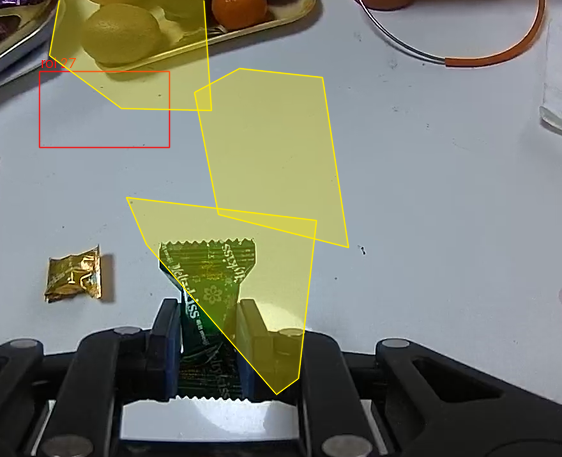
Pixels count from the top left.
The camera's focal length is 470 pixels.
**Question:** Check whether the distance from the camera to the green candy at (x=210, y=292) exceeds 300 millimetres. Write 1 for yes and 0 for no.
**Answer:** 0

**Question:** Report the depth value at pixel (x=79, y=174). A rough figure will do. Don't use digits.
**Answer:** three hundred twenty-four millimetres

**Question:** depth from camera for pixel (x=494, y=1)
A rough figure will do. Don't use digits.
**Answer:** three hundred twenty-one millimetres

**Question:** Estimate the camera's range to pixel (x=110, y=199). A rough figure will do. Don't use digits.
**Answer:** three hundred ten millimetres

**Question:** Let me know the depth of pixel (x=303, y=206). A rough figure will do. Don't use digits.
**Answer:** two hundred eighty-three millimetres

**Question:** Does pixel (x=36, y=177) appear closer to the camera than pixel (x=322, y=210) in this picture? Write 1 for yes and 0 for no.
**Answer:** 0

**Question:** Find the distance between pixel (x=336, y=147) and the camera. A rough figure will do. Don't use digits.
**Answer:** two hundred ninety-five millimetres

